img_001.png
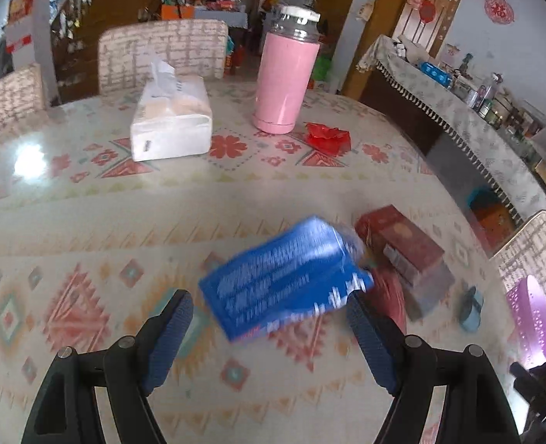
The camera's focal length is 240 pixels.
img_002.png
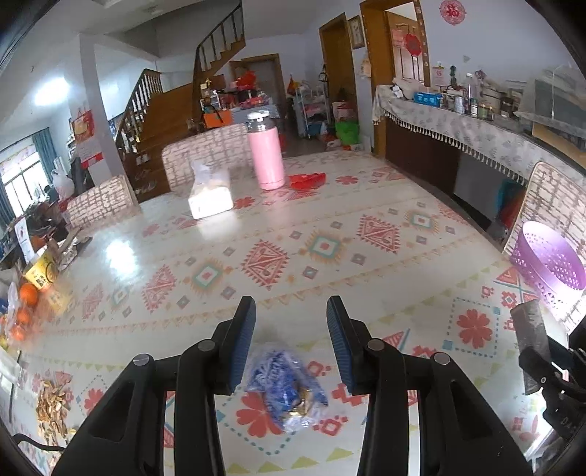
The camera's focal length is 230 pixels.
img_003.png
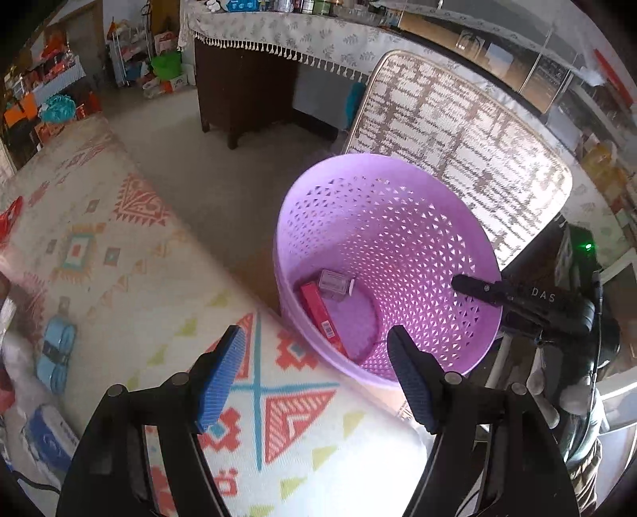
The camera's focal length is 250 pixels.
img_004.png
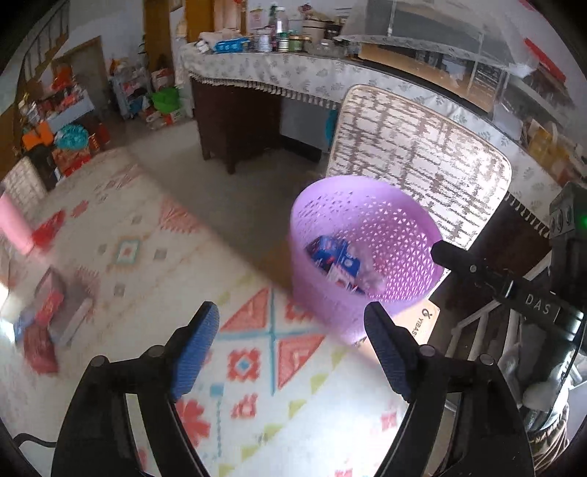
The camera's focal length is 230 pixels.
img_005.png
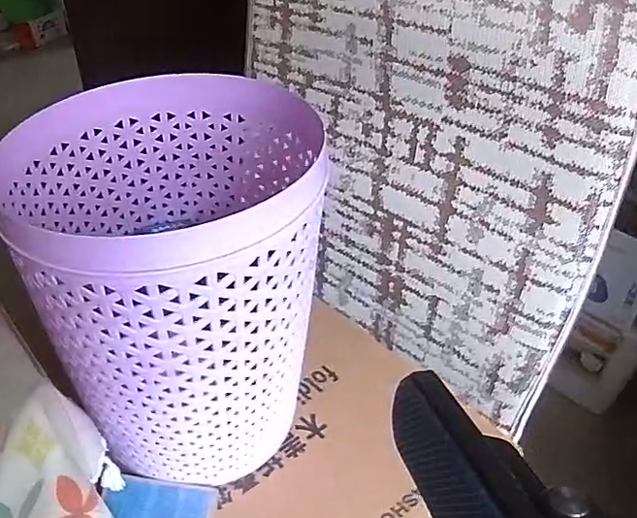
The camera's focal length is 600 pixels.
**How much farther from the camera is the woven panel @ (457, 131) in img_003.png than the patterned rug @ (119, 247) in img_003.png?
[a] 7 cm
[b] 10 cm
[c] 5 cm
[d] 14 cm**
[d] 14 cm

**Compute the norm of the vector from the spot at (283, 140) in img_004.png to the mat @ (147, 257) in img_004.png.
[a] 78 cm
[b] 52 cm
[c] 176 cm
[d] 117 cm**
[c] 176 cm

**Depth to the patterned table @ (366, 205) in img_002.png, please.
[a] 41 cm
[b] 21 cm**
[a] 41 cm

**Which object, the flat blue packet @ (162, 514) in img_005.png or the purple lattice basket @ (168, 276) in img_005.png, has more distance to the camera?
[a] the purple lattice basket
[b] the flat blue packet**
[b] the flat blue packet

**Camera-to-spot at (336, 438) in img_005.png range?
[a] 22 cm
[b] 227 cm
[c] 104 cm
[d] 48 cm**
[d] 48 cm

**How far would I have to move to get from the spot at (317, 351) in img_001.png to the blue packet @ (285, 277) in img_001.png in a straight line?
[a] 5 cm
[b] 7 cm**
[b] 7 cm

